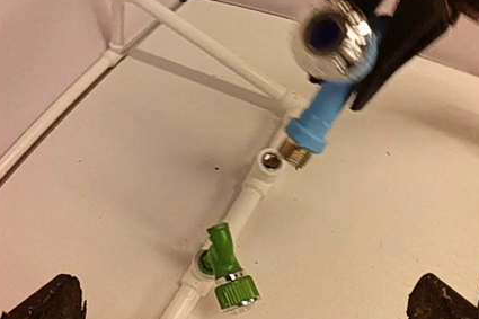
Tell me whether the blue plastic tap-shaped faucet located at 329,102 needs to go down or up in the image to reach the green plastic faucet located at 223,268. down
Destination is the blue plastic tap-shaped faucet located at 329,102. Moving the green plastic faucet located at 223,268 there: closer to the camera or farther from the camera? closer
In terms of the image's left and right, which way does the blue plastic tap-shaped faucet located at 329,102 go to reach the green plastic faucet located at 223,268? left
